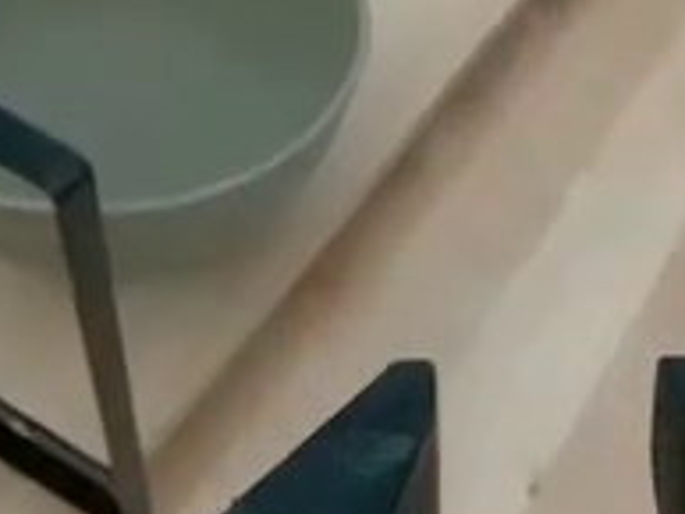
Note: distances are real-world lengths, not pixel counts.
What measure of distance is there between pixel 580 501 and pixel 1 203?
0.678ft

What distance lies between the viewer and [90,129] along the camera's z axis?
1.261 ft

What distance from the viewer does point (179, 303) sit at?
353 millimetres

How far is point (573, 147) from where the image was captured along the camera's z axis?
1.531 feet

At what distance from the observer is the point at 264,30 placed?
0.371 metres

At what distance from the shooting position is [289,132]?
0.362 m

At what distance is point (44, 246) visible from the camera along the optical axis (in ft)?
0.988

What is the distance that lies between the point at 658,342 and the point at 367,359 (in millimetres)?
108

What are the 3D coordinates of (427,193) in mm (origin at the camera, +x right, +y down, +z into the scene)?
(34, -25, 445)

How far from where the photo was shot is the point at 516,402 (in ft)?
1.297

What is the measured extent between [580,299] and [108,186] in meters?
0.173

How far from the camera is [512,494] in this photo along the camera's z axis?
0.375 metres

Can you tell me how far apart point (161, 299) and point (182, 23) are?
0.095 meters

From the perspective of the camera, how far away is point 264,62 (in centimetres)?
37.2

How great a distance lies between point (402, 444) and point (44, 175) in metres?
0.132

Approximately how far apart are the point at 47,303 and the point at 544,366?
16.9cm

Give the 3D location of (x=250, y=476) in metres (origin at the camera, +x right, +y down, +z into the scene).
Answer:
(-0.028, 0.070, 0.372)

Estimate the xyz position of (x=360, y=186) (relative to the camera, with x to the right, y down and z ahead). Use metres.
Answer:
(0.007, -0.024, 0.392)
